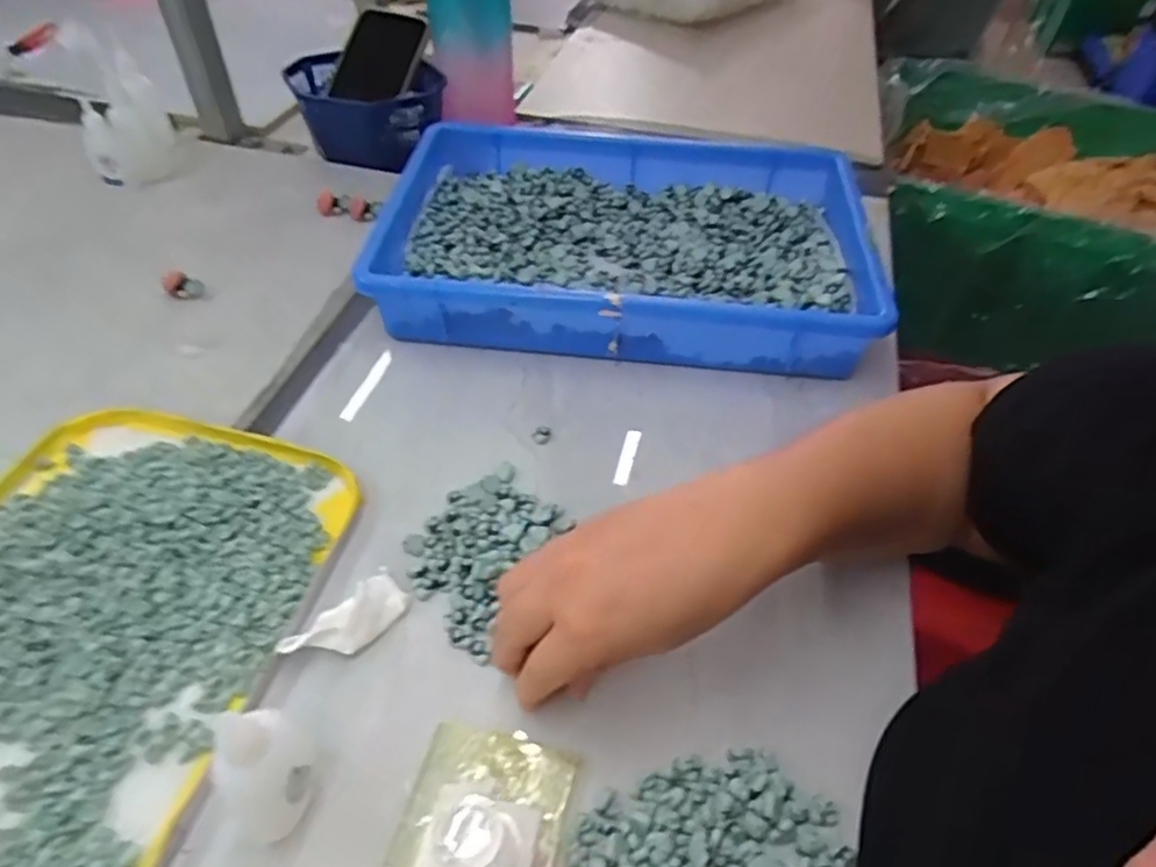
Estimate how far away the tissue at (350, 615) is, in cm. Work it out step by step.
Opposite edges: (276, 652), (386, 570)
Physical size: about 7.1 cm
Size in pixels = sqrt((386 - 276)^2 + (652 - 570)^2) = 137 px
Focal length: about 720 px
Depth = focal length * physical size / size in pixels = 720 * 7.1 / 137 = 37.3 cm
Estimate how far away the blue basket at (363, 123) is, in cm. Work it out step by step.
Opposite edges: (283, 79), (445, 79)
Physical size: about 15.9 cm
Size in pixels = 445 - 283 = 162 px
Depth = focal length * physical size / size in pixels = 720 * 15.9 / 162 = 70.7 cm
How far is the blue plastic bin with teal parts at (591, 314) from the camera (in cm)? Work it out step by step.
Opposite edges: (354, 266), (897, 307)
Physical size: about 43.5 cm
Size in pixels = sqrt((897 - 354)^2 + (307 - 266)^2) = 545 px
Depth = focal length * physical size / size in pixels = 720 * 43.5 / 545 = 57.5 cm
